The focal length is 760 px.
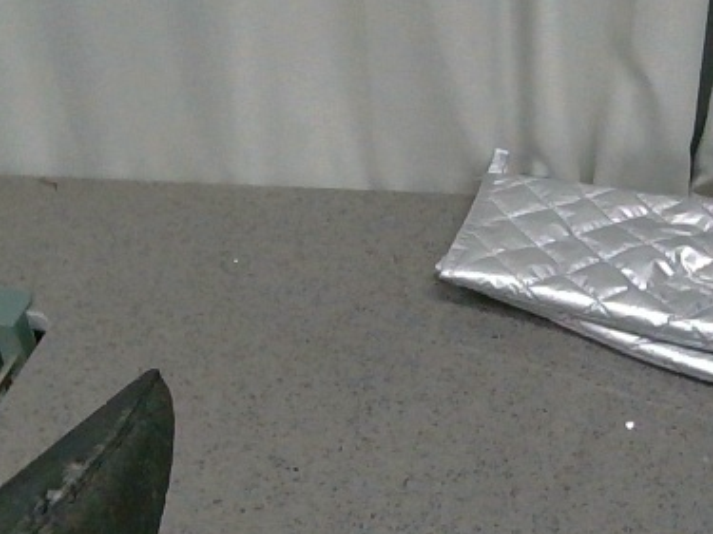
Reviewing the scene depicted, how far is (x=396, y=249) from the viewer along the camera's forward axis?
579 mm

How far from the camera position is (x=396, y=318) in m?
0.51

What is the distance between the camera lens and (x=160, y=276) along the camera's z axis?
0.56m

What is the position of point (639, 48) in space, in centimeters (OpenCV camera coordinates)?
(21.2, -16.3, 54.9)

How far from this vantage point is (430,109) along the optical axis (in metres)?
0.61

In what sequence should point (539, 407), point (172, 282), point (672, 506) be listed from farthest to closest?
point (172, 282), point (539, 407), point (672, 506)

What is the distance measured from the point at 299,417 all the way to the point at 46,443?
141 millimetres

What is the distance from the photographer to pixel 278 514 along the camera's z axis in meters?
0.39

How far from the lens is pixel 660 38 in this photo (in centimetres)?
53.9

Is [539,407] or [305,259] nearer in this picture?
[539,407]

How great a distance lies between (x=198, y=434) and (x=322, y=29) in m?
0.32

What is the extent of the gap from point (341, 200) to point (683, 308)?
29.0 cm

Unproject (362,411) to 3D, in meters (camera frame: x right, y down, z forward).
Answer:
(0.004, 0.084, 0.445)

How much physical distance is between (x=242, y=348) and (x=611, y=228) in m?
0.27

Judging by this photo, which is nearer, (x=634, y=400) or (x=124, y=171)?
(x=634, y=400)

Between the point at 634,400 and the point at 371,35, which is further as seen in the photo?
the point at 371,35

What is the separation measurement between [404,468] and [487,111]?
0.31m

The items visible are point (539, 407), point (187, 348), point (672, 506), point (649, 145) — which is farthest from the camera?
point (649, 145)

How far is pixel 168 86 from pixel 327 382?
0.985 feet

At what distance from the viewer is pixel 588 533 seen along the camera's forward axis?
37.5 cm

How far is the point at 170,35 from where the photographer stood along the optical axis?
59.8 cm

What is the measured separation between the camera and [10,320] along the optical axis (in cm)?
51.0

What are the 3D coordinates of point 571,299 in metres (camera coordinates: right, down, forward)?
(0.136, 0.020, 0.474)
